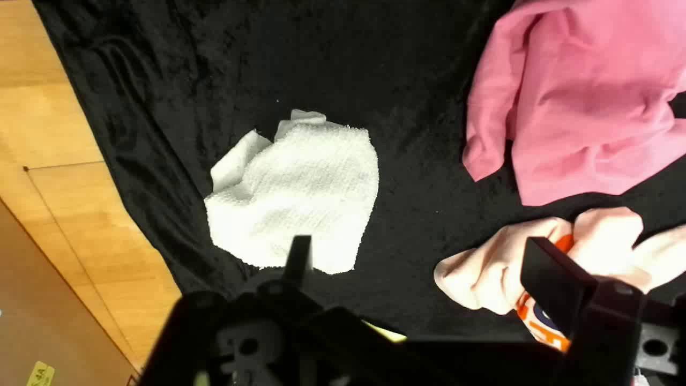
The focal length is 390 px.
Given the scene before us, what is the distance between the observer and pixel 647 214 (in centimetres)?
45.6

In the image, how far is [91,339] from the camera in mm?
477

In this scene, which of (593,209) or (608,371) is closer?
(608,371)

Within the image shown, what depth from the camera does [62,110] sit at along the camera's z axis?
0.359m

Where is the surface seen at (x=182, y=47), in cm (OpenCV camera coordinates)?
(-13.9, -12.6, 33.6)

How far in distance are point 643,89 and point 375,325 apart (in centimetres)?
38.7

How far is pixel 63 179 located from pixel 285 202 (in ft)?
0.767

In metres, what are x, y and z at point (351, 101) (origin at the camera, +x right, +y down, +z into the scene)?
(0.007, -0.089, 0.372)

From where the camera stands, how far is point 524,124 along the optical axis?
34.7 cm

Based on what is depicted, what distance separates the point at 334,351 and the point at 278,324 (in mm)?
24

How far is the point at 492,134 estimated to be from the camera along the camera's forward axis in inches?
14.29

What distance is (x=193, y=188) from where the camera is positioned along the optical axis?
1.309 ft

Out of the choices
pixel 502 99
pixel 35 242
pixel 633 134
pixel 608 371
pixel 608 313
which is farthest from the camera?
pixel 35 242

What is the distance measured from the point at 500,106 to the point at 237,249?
0.285 metres

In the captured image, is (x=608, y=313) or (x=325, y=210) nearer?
(x=608, y=313)

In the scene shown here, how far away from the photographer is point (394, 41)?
1.140 feet

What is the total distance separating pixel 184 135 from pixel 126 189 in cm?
8.7

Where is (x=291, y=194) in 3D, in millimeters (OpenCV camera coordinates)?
(-47, -1, 344)

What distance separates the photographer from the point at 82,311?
0.473m

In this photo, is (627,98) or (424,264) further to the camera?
(424,264)

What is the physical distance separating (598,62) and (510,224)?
0.622 feet

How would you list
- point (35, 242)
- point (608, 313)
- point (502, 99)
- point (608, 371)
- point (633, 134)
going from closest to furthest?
1. point (608, 371)
2. point (608, 313)
3. point (633, 134)
4. point (502, 99)
5. point (35, 242)

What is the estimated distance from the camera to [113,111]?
35.6 centimetres
